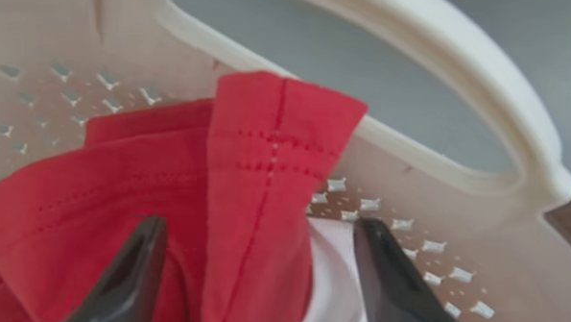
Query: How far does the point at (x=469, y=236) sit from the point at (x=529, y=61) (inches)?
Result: 10.5
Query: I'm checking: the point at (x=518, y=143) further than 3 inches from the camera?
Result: yes
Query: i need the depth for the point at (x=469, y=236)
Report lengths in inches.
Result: 5.7
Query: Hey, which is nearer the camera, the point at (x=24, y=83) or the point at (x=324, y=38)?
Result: point at (x=24, y=83)
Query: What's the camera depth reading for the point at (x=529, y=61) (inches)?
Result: 14.2
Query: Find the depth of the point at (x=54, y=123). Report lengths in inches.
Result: 5.9
